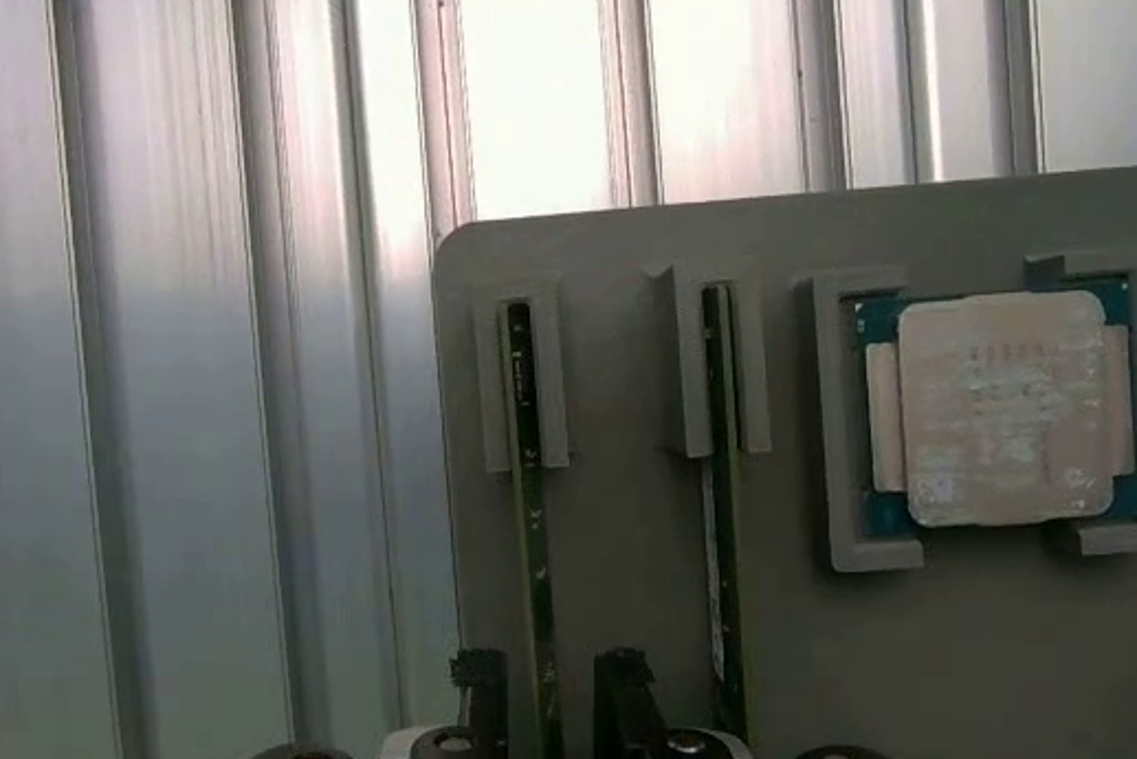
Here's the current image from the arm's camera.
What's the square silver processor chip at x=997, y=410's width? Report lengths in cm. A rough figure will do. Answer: Approximately 4 cm.
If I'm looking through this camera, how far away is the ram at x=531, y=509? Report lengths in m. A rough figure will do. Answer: 0.17 m.
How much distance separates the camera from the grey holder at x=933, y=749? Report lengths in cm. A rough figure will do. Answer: About 18 cm from the camera.
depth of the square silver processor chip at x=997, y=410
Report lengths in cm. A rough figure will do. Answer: I'd estimate 16 cm.
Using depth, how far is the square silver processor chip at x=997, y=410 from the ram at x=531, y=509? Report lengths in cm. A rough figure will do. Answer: Looks like 9 cm.
